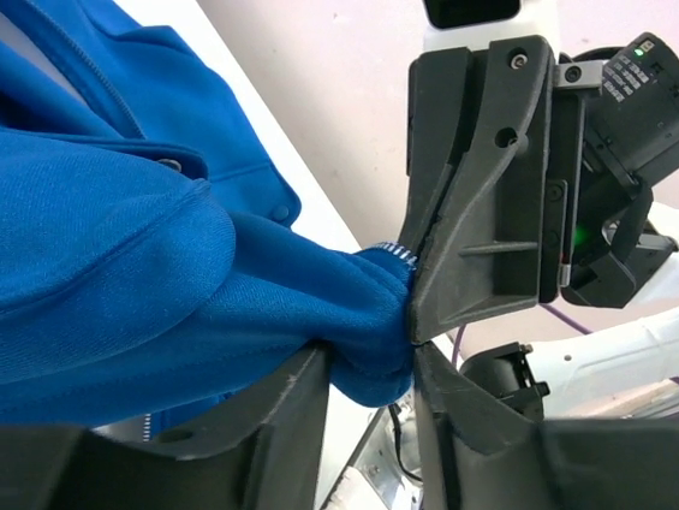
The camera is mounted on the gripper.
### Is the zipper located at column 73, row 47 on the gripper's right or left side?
left

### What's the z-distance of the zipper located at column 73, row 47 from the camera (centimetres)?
~32.7 cm

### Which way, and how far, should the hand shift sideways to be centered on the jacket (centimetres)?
left 5.2 cm

